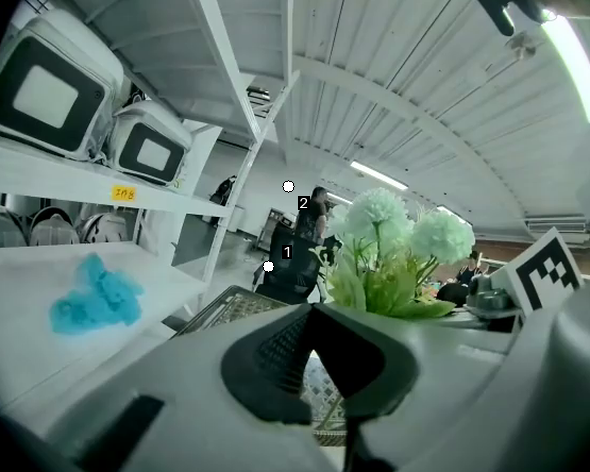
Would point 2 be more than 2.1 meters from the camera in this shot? Yes.
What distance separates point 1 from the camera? 1.47 meters.
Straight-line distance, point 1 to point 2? 3.36 meters.
